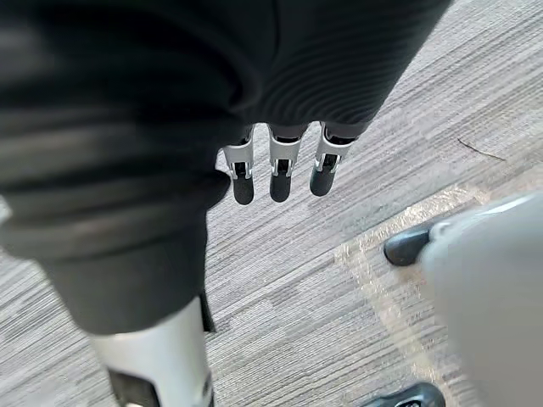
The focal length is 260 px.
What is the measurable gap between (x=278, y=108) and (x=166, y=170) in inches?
1.44

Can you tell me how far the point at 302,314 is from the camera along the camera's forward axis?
0.539 meters

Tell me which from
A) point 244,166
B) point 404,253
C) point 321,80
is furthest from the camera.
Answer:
point 404,253

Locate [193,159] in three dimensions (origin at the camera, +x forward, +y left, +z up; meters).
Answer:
(0.051, 0.014, 0.011)

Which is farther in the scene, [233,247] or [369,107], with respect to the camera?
[233,247]

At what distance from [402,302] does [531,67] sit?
0.532 m

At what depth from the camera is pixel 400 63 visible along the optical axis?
0.199ft

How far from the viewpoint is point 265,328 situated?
1.818ft

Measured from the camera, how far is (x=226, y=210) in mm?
621

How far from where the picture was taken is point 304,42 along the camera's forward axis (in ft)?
0.160

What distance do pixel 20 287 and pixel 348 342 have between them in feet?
3.161

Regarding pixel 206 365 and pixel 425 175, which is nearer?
pixel 206 365

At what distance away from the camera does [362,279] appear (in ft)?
1.705

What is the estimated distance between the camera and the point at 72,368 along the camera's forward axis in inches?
26.98

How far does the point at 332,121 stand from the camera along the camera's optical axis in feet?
0.271

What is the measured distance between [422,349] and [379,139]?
1.385 ft

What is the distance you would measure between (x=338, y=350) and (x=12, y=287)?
99.0 centimetres

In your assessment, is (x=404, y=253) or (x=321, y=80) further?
(x=404, y=253)

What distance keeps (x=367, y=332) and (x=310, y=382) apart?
0.506 ft

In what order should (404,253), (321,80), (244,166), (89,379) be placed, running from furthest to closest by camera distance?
(89,379) > (404,253) > (244,166) > (321,80)

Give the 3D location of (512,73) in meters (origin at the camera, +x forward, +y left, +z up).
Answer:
(0.500, -0.496, 0.282)

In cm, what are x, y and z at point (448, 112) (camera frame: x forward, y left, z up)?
(52.3, -37.6, 20.9)

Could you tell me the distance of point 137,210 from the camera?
0.153 ft
